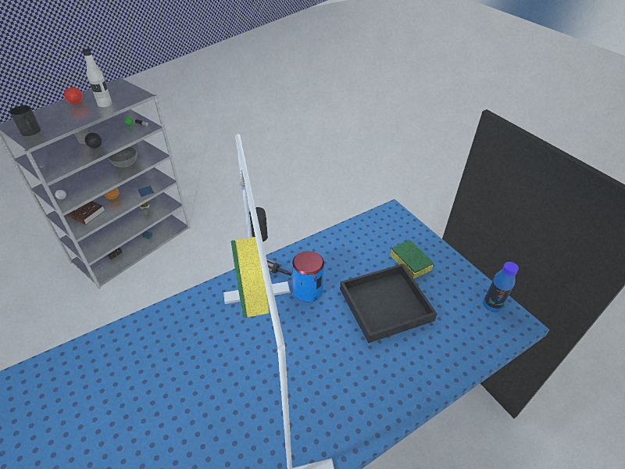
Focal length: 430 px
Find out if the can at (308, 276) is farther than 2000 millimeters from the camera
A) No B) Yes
A
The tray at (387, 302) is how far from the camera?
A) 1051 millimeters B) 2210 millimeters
A
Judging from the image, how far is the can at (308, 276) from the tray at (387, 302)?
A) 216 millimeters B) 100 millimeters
A
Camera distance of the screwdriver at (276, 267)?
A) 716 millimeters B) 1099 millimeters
B
